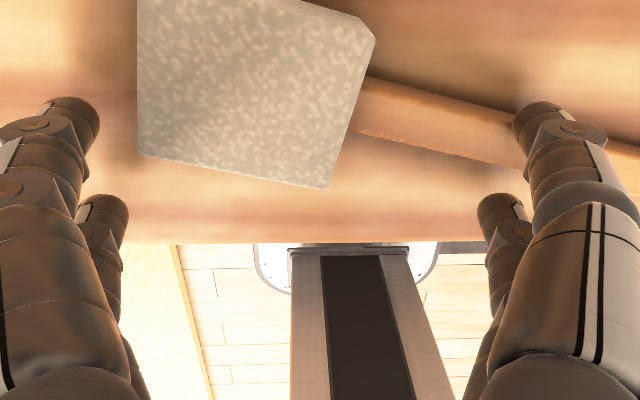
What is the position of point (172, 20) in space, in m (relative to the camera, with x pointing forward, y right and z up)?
(0.094, -0.036, 0.044)

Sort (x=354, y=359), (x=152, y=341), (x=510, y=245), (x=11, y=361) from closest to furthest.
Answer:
(x=11, y=361)
(x=510, y=245)
(x=354, y=359)
(x=152, y=341)

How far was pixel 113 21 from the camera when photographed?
0.394 ft

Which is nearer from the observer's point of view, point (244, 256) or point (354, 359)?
point (354, 359)

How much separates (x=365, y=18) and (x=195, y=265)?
4.078ft

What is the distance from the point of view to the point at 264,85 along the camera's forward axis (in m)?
0.104

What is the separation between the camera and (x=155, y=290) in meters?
1.289

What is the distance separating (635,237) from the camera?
66 mm

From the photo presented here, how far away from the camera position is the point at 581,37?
13.0 centimetres

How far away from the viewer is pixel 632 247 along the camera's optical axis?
63 millimetres

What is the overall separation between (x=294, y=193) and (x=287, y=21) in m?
0.078

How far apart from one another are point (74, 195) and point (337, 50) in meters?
0.072

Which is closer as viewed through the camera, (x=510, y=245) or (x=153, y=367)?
(x=510, y=245)

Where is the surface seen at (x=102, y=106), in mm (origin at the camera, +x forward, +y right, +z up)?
(135, -77, 33)

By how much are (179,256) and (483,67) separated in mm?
1216

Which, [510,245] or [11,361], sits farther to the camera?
[510,245]

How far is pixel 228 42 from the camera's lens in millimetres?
97

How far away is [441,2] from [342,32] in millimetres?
46

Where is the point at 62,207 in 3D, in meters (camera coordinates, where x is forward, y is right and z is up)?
(0.076, -0.052, -0.002)

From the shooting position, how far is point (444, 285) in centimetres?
137.7

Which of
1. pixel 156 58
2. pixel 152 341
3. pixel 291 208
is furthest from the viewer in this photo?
pixel 152 341

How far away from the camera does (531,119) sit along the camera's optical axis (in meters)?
0.117
